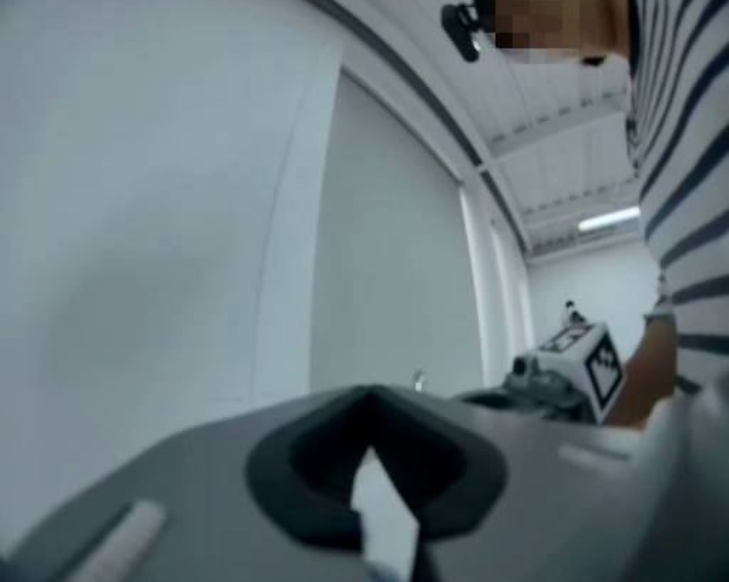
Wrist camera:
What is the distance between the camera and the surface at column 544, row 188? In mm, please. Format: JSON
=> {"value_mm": 2114}
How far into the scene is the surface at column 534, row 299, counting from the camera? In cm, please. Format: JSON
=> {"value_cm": 362.7}
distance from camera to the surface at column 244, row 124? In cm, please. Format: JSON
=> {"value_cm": 32.5}
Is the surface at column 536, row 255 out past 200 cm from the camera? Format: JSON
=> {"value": true}
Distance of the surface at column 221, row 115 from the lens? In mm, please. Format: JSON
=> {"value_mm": 292}
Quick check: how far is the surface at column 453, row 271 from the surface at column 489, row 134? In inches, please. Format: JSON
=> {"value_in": 57.6}
